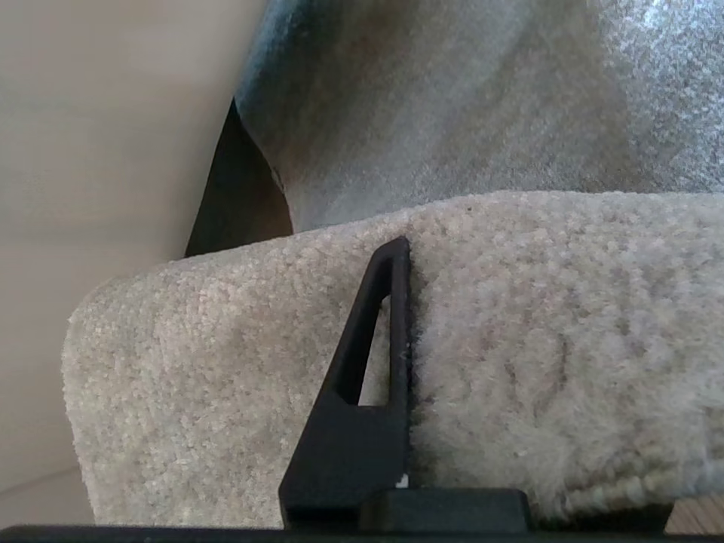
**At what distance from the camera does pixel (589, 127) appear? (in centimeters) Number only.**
23.6

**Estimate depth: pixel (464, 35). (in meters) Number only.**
0.289

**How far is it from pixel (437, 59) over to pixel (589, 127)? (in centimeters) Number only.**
11.7

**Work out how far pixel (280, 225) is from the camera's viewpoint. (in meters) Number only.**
0.501

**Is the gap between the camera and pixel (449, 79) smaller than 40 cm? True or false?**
true

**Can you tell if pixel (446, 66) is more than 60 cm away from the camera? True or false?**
false

